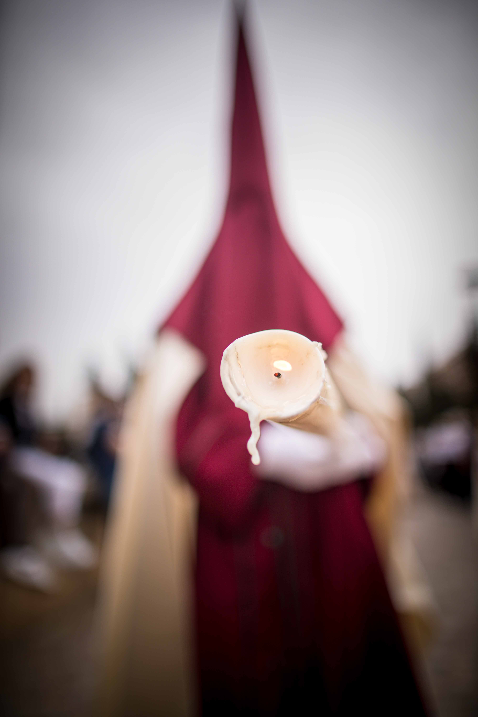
The distance between the camera and the red pointed hood comes out to 88.0 centimetres.
Weighing the point at (246,300) against the point at (229,555) for camera distance, the nearer is the point at (246,300).
Straight-line distance, the red pointed hood at (249,259) to the point at (229,555): 76.3 centimetres.
The point at (329,505) lies at a distance from the point at (204,604) of about 41.2 centimetres.
